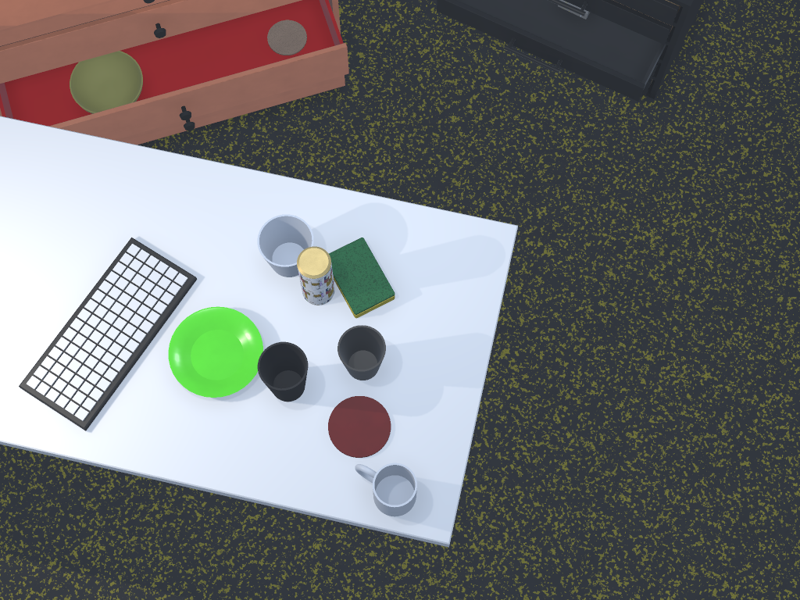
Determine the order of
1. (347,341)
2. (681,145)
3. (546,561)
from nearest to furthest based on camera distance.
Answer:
(347,341), (546,561), (681,145)

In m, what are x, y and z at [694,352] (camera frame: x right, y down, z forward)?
(0.684, 0.122, 3.094)

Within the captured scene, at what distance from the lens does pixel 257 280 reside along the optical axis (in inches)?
85.76

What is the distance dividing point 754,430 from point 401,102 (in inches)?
45.45

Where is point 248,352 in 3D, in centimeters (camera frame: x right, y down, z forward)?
(-24.1, 8.4, 212.9)

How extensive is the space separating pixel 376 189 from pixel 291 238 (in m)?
1.062

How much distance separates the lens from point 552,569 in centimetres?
292.9

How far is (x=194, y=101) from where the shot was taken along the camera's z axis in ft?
9.976

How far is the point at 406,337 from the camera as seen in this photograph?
84.55 inches

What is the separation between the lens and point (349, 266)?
2160 mm

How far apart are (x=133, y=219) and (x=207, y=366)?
0.947 feet

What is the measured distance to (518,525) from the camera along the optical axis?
9.715 ft

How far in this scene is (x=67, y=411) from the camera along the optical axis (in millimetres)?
2091

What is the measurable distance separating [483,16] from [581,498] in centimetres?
113.0

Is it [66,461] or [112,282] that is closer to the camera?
[112,282]

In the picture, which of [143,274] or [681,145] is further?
[681,145]

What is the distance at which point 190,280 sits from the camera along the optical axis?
2.163 m
